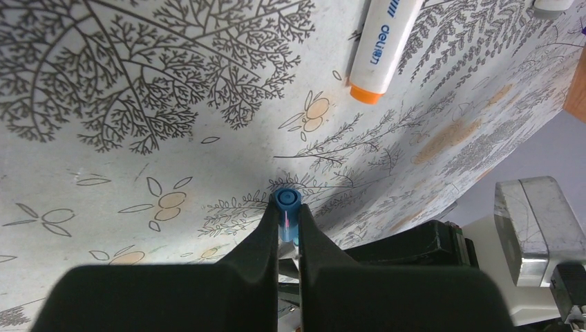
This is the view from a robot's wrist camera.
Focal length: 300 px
The spot at x=148, y=178 sits 9 centimeters from the camera.
The Euclidean distance from the spot at x=144, y=134 to the spot at x=150, y=207 measures 3 centimeters.
Taking depth into account, the spot at x=148, y=178 and the spot at x=271, y=160 are 5 centimeters apart.
